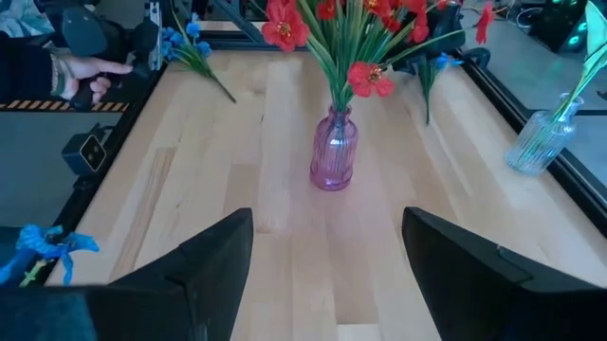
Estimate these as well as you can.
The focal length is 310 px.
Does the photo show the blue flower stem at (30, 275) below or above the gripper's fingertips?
below
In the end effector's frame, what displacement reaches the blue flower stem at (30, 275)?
left by 0.320m, down by 0.179m, forward by 0.184m
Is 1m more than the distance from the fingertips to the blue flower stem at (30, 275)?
yes
